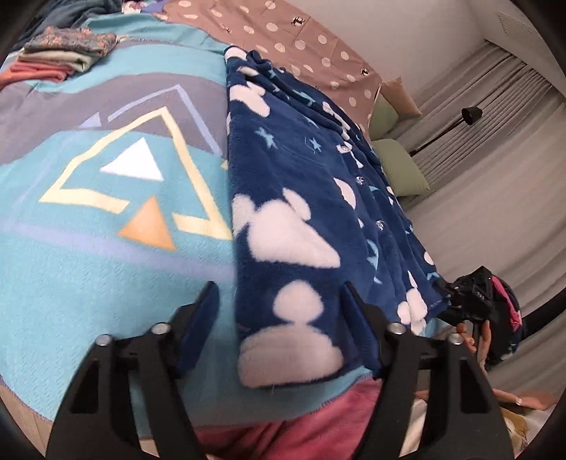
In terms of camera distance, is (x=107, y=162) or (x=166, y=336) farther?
(x=107, y=162)

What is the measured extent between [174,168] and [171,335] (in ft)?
0.334

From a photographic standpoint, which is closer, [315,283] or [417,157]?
[315,283]

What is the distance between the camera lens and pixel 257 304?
10.2 cm

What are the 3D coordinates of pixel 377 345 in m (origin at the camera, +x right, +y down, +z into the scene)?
(0.036, 0.043, 0.069)

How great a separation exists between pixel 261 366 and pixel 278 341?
0.049 ft

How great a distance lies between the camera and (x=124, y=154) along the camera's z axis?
108mm

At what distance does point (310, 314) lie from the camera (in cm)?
10.5

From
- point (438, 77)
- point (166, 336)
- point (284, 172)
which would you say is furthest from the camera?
point (438, 77)

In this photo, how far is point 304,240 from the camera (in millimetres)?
129

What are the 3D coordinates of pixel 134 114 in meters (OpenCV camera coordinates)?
(-0.122, -0.097, 0.132)

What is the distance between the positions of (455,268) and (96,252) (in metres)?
1.528

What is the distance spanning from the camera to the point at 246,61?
26.8 cm

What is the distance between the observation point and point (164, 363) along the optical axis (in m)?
0.054

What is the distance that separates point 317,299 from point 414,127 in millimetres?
1865

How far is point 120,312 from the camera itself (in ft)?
0.231

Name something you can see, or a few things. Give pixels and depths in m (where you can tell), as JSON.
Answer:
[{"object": "teal blanket", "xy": [105, 268], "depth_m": 0.074}, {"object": "fleece garment", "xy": [301, 197], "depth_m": 0.164}, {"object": "polka-dot sheet", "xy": [283, 32]}]

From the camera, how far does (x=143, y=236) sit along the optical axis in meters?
0.093
